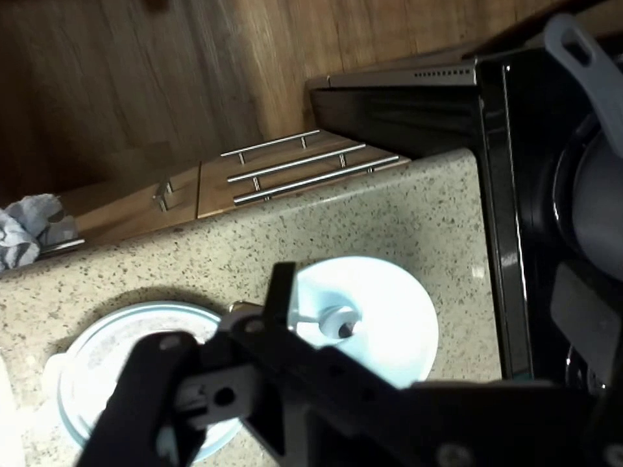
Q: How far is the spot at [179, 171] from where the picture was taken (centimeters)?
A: 103.7 cm
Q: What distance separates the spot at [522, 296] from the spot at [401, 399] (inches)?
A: 19.4 in
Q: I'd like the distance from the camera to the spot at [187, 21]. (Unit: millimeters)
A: 1200 mm
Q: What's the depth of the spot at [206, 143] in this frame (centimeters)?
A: 127.7 cm
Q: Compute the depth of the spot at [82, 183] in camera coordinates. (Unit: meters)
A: 1.235 m
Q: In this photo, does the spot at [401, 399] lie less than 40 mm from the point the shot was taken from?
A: no
